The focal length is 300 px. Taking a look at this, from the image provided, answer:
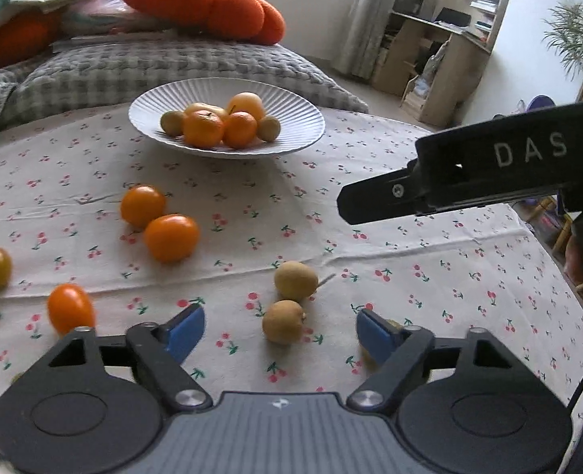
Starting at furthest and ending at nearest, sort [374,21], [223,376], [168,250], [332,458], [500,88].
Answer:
[374,21], [500,88], [168,250], [223,376], [332,458]

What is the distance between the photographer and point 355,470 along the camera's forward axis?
0.039 meters

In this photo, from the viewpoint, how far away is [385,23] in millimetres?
1842

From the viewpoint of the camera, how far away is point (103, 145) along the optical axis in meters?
0.277

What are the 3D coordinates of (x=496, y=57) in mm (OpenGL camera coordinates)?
(1368, 1188, -1365)

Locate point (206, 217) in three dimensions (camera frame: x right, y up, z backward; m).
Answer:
(-0.068, 0.016, -0.237)

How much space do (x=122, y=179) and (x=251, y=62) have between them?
290mm

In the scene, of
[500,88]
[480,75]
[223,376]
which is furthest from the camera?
[480,75]

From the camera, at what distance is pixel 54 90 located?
11.18 inches

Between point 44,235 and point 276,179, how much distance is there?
0.723 feet

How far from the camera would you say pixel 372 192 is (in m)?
0.125

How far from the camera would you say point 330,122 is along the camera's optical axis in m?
0.435

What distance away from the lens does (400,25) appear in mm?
1879

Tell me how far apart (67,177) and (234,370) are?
24.3 cm

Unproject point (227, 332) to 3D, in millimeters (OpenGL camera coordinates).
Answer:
(-38, -57, -172)

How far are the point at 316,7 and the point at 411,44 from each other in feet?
2.677

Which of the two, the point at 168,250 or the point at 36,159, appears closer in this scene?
the point at 168,250

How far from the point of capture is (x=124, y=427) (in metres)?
0.044

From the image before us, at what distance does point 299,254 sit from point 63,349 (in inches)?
7.02

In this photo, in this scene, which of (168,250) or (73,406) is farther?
(168,250)

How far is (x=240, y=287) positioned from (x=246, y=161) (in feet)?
0.511

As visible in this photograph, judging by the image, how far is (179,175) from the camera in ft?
0.874

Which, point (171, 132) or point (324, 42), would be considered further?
point (324, 42)
